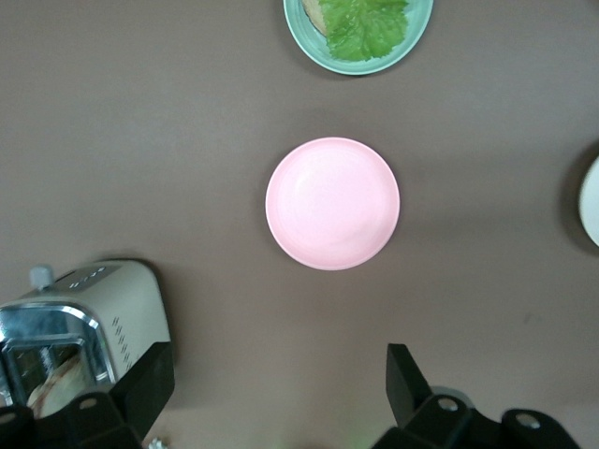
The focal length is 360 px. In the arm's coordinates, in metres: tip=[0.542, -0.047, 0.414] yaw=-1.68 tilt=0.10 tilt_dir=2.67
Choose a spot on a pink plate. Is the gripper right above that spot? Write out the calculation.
Pink plate: at (333, 192)
Going straight down, the gripper lands at: (305, 219)
Gap right in the image ≈ 0.045 m
Gap up in the image ≈ 0.042 m
Image right, in the arm's axes = (cos(yaw), sin(yaw)) = (cos(-1.68), sin(-1.68)) = (-0.109, -0.994)
Image up, in the arm's axes = (-sin(yaw), cos(yaw)) = (0.994, -0.109)
Move = gap right × image right + gap up × image up = 0.045 × (-0.109, -0.994) + 0.042 × (0.994, -0.109) = (0.037, -0.049) m
Target = tip + move = (0.542, -0.047) + (0.037, -0.049) = (0.579, -0.096) m
Distance to move = √(0.037² + (-0.049)²) = 0.061 m
Lined up (within 0.02 m)? 0.061 ≥ 0.02, so no
